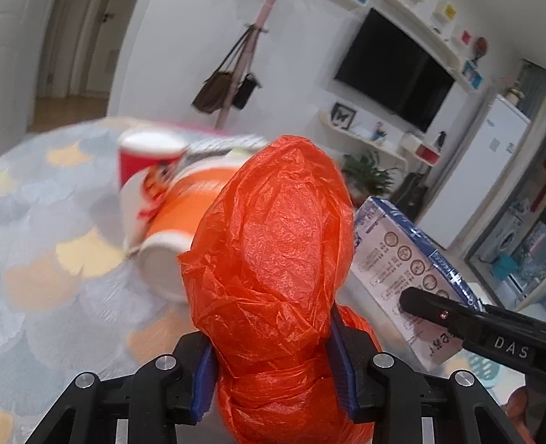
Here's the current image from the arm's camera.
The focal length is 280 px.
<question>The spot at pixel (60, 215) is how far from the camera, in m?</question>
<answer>About 0.183 metres.</answer>
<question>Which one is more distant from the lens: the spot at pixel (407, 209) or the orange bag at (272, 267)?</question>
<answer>The spot at pixel (407, 209).</answer>
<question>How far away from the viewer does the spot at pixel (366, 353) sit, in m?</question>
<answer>About 0.079 metres.</answer>
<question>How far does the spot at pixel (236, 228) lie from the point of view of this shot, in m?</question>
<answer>About 0.097 metres.</answer>
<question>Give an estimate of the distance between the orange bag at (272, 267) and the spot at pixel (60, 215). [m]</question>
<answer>About 0.201 metres.</answer>
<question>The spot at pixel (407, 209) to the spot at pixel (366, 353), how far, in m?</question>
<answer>About 2.874 metres.</answer>
